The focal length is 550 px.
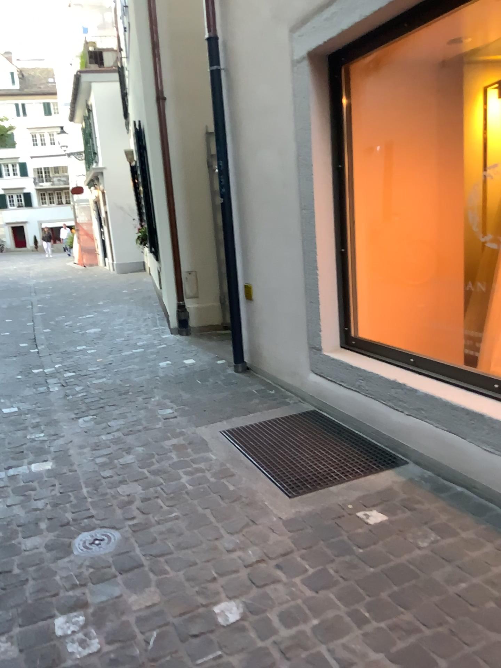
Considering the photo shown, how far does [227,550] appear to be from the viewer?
6.87 feet

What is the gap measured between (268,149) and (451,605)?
9.22 feet

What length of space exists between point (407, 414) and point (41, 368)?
11.5ft

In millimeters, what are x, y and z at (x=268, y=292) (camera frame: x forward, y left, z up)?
(3941, -138, 244)

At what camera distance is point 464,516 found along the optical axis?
2160 millimetres

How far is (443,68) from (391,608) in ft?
9.90

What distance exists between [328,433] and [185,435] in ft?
2.74

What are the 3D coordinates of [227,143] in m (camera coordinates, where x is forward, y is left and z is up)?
(4.16, 0.17, 1.38)

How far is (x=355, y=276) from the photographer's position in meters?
3.36

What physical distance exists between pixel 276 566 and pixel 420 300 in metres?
2.14

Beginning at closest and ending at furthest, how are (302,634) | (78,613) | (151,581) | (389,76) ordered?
(302,634), (78,613), (151,581), (389,76)

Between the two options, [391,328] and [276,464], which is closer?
[276,464]

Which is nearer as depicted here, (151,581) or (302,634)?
(302,634)

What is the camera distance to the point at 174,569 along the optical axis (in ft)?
6.56

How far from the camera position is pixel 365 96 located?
10.5 ft

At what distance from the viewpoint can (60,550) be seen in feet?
7.04

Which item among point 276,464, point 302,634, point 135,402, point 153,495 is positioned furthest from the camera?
point 135,402

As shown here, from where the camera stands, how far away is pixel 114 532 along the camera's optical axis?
225cm

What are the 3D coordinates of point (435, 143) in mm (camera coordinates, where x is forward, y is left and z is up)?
(3406, -1145, 1125)

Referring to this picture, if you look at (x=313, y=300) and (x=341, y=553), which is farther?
(x=313, y=300)

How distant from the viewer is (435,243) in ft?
11.7

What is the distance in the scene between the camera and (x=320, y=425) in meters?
3.28

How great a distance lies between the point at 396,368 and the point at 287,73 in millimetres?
1820
